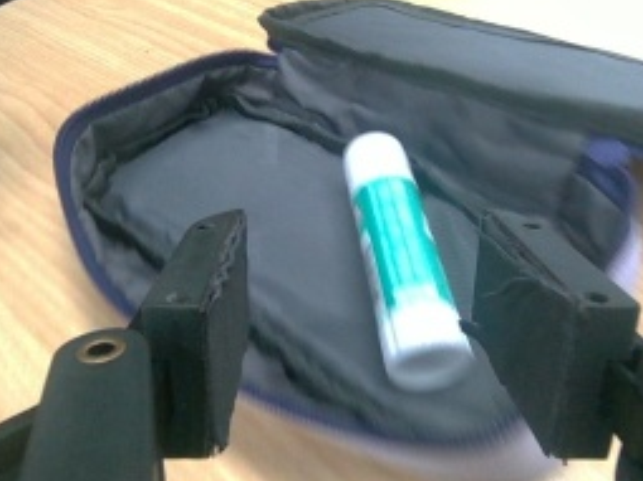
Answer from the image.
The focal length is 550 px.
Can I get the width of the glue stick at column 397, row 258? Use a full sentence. Measured across, the glue stick at column 397, row 258 comes to 1.0 in.
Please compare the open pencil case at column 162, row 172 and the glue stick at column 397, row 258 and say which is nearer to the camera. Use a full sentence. Looking at the open pencil case at column 162, row 172 and the glue stick at column 397, row 258, what sits nearer the lens is the glue stick.
